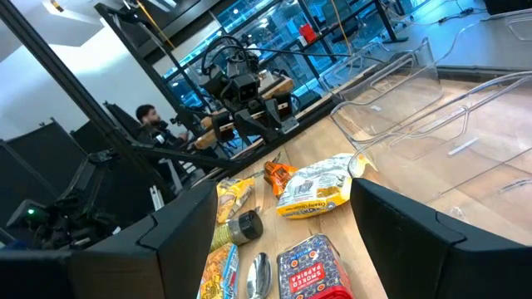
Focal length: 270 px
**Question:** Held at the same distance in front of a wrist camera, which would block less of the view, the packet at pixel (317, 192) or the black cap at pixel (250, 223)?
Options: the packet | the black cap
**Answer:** the black cap

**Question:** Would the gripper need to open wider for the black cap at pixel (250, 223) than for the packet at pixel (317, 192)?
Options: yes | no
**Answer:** no

